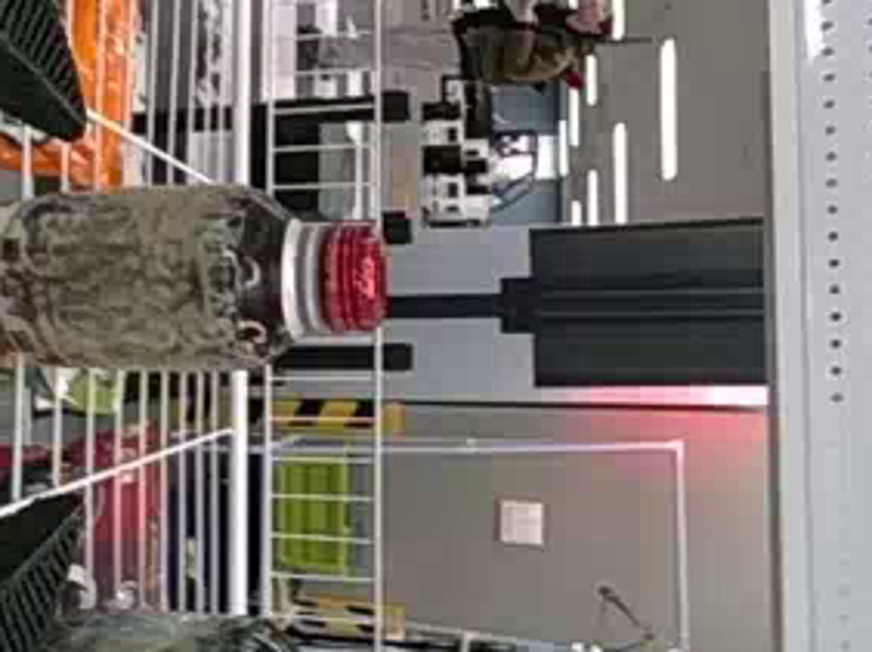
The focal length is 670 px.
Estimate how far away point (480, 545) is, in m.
1.986
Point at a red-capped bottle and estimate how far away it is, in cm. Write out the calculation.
Position in the image: (153, 279)
Edges: (187, 186), (187, 369)
Span in the image = 369 - 186 = 183 px
True span: about 6.2 cm
Depth = focal length * true span / span in the image = 670 * 6.2 / 183 = 22.7 cm
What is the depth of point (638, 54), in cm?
645.9
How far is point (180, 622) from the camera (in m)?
0.242
